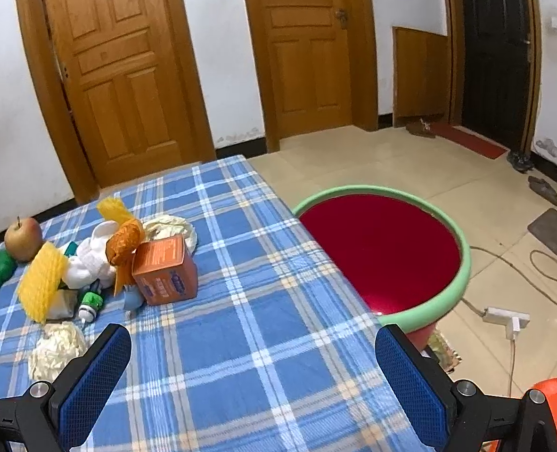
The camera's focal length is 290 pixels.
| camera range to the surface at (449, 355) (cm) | 42.8 |
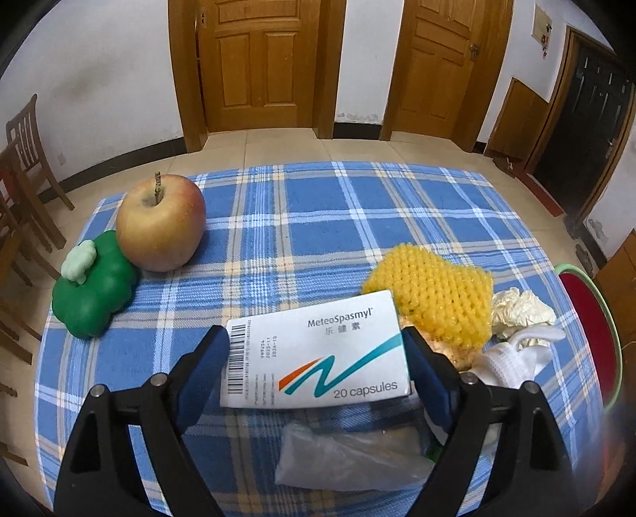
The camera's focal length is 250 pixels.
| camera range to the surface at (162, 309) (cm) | 14.1 |
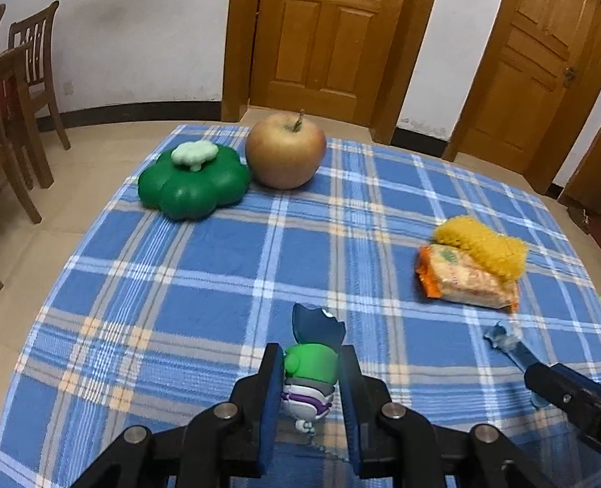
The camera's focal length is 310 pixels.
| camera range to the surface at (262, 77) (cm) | 170.3 |
